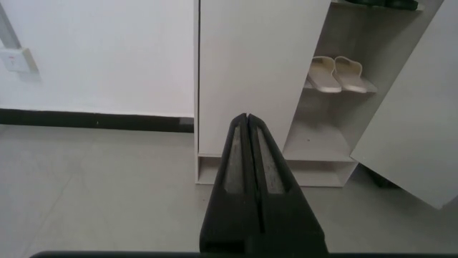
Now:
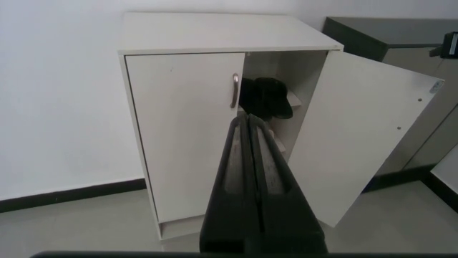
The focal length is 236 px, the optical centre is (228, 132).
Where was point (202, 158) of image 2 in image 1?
[274, 55]
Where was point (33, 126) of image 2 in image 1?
[86, 21]
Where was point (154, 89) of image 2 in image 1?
out of view
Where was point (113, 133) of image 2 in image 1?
[166, 47]
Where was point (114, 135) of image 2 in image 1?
[167, 49]
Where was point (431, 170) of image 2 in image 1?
out of view
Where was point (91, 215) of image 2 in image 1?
[128, 146]
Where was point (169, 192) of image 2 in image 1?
[222, 105]
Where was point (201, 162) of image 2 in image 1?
[272, 62]
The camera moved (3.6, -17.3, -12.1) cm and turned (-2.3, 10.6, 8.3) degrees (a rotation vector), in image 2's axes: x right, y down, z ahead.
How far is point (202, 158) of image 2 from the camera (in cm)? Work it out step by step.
Match in image 1: (274, 55)
Lens distortion: small
Without the rotation = (274, 55) rotated by (2.3, -10.6, -8.3) degrees = (218, 43)
Disparity in y = 43 - 158 = -115 px
Pixels from centre = 43 - 132 = -89 px
Depth = (focal length * move down - pixels from centre * move ahead) / disparity = (236 * (-17.3) - (-89) * (-12.1)) / (-115) = (-4082.8 - 1076.9) / (-115) = -5159.7 / (-115) = 44.9 cm
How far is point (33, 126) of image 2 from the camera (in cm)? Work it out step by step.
Match in image 1: (86, 21)
Lens distortion: small
Without the rotation = (86, 21) rotated by (2.3, -10.6, -8.3) degrees = (-5, 20)
Disparity in y = 20 - 126 = -106 px
Pixels from centre = 20 - 132 = -112 px
Depth = (focal length * move down - pixels from centre * move ahead) / disparity = (236 * (-17.3) - (-112) * (-12.1)) / (-106) = (-4082.8 - 1355.2) / (-106) = -5438 / (-106) = 51.3 cm
